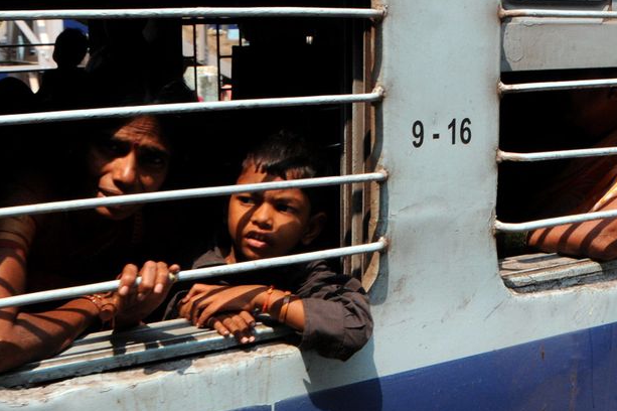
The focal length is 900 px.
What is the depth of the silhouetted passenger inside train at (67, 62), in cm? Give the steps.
Edge pixels: (78, 28), (56, 109)
Actual span ≈ 21.0 cm
Span in the image = √((78 - 56)² + (109 - 28)²) = 84 px
Depth = focal length · actual span / span in the image = 900 · 21.0 / 84 = 225.0 cm
